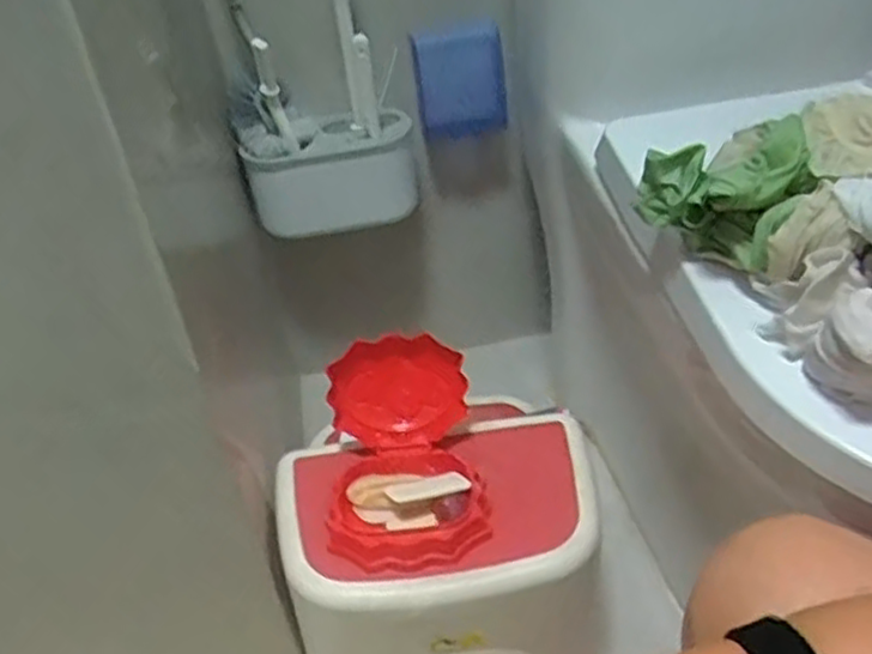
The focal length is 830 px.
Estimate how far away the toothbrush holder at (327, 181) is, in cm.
91.7
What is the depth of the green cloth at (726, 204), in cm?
54.6
